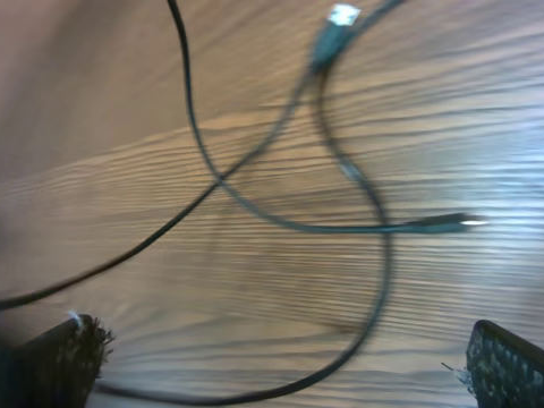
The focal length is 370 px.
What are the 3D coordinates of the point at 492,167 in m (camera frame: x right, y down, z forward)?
(0.116, -0.019, 0.187)

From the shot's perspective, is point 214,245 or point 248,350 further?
point 214,245

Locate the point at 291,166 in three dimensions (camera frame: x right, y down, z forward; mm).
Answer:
(15, -27, 265)

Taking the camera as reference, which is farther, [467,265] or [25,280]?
[25,280]

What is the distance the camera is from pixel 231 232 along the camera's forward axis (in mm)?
296

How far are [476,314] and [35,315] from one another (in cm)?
52.9

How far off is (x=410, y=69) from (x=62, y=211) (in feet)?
1.439

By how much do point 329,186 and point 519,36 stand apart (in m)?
0.133

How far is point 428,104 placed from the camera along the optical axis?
20.9 centimetres

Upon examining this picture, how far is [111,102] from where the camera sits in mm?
423

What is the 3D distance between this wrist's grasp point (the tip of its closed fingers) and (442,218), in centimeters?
14.1

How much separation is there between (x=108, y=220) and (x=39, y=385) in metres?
0.363

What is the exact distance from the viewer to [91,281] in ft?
1.380

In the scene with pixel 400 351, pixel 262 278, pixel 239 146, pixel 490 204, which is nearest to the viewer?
pixel 490 204

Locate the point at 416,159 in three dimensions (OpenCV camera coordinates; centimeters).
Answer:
(8.5, -2.6, 21.1)

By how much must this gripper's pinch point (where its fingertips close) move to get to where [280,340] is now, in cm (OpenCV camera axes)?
(0.1, 6.2, 16.5)

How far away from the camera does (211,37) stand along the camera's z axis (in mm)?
329

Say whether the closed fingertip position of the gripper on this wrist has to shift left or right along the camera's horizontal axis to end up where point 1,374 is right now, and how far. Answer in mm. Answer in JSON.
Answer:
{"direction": "left", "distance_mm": 51}

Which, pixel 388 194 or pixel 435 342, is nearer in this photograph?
pixel 435 342

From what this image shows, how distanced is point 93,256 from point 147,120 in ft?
0.547

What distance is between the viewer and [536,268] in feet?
0.564

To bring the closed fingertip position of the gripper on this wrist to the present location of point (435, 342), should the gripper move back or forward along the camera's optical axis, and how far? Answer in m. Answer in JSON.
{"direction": "forward", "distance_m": 0.103}

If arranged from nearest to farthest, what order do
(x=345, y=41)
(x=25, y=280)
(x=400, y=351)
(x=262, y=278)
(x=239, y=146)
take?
(x=400, y=351) < (x=345, y=41) < (x=262, y=278) < (x=239, y=146) < (x=25, y=280)

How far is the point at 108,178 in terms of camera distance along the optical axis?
0.414 meters

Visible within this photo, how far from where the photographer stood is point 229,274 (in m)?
0.294

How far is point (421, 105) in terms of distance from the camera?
21.2 cm

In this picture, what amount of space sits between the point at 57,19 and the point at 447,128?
56.3 cm
